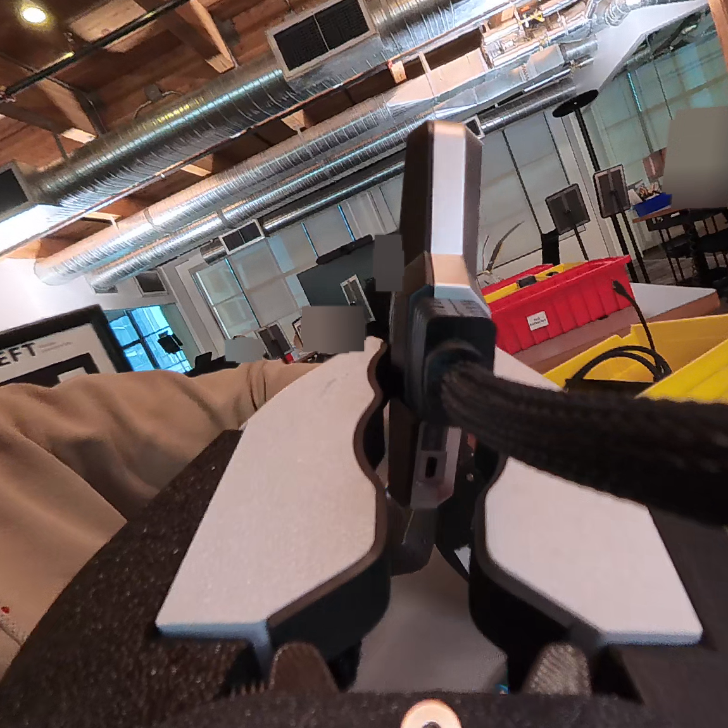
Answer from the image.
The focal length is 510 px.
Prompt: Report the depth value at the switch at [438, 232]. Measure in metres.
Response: 0.11

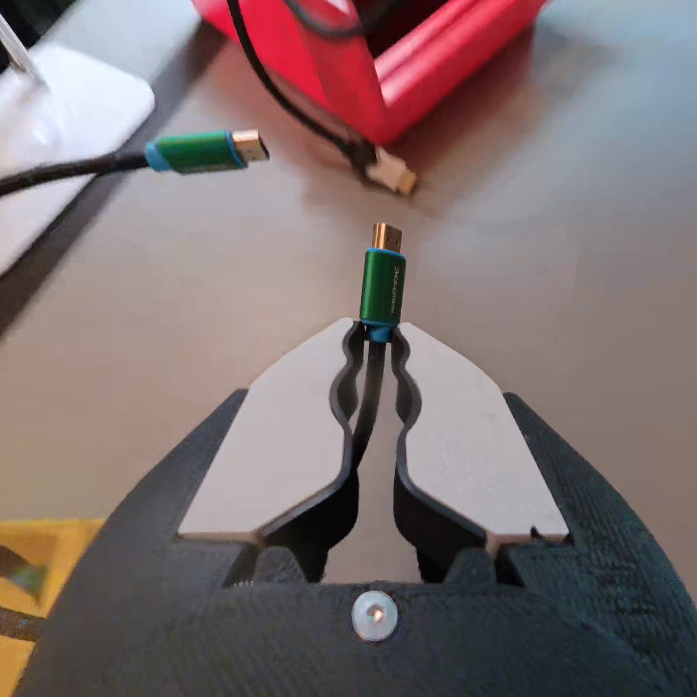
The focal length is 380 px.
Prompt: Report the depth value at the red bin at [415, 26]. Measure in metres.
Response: 0.32

